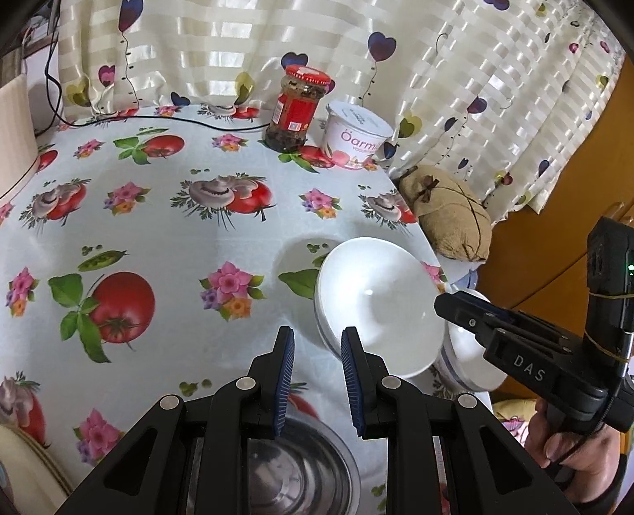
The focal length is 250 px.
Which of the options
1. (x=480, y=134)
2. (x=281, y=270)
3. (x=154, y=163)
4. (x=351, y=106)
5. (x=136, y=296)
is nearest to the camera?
(x=136, y=296)

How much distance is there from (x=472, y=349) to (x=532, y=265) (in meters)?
0.71

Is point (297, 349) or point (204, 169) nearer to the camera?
point (297, 349)

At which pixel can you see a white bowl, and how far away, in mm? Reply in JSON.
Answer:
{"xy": [375, 299], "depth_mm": 192}

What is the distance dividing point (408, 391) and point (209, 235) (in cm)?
22.8

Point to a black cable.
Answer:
(173, 120)

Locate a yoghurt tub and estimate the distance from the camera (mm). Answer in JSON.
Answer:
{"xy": [354, 134], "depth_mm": 347}

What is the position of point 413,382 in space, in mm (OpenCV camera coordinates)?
(97, 124, 218)

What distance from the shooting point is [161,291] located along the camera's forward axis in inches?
7.39

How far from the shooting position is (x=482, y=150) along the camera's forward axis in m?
0.63

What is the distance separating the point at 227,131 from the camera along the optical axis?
0.36 metres

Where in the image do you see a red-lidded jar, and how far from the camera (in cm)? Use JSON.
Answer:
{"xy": [294, 113], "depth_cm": 31.5}

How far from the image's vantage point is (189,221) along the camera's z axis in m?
0.24

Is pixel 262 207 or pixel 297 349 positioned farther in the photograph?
pixel 262 207

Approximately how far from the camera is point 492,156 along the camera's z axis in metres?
0.62

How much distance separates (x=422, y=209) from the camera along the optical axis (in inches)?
21.95

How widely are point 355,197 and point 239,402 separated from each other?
33.3 centimetres

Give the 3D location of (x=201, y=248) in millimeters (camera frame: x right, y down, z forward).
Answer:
(-111, -9, 226)

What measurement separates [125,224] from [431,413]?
0.29m

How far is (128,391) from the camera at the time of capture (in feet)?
0.43

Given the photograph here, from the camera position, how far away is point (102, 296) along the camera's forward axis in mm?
161

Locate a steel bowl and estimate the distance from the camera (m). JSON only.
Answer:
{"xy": [292, 468], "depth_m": 0.141}
